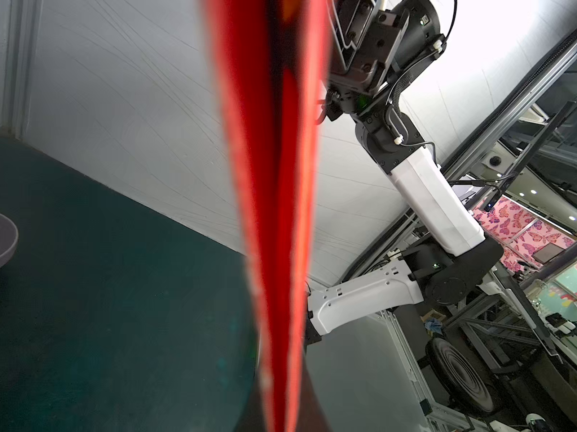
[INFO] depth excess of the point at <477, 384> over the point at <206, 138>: 24.9 inches
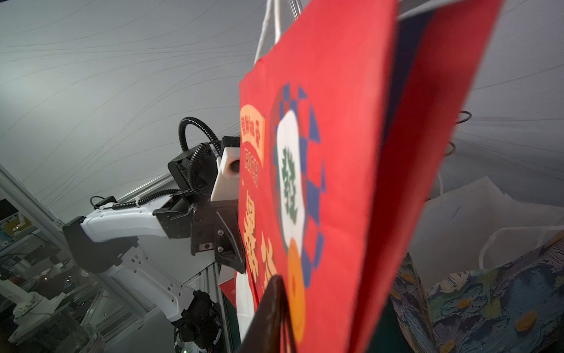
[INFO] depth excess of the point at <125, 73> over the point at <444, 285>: 16.1 inches
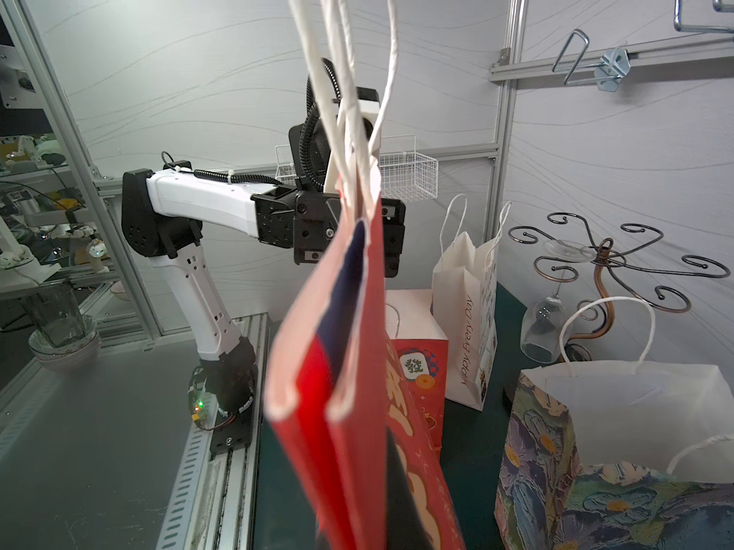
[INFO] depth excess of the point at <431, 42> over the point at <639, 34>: 8.9 inches
